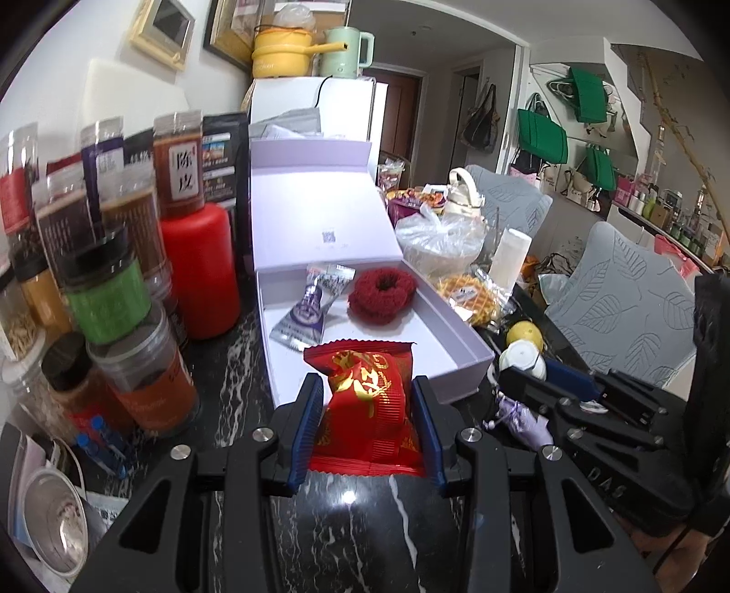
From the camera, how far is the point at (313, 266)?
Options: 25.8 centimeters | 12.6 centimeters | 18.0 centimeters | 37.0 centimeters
37.0 centimeters
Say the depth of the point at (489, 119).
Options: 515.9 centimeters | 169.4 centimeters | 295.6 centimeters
169.4 centimeters
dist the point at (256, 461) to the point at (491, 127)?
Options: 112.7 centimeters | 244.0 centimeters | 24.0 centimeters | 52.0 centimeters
244.0 centimeters
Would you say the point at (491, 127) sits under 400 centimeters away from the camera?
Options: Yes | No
Yes
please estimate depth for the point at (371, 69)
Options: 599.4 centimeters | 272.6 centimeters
272.6 centimeters
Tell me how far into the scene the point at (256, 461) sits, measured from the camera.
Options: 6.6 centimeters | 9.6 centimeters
6.6 centimeters
